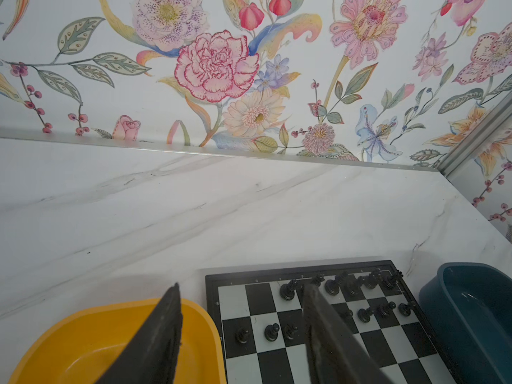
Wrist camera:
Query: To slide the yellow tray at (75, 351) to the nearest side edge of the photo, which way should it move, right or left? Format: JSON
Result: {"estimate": "left"}
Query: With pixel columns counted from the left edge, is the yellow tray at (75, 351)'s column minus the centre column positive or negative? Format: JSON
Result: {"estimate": "negative"}
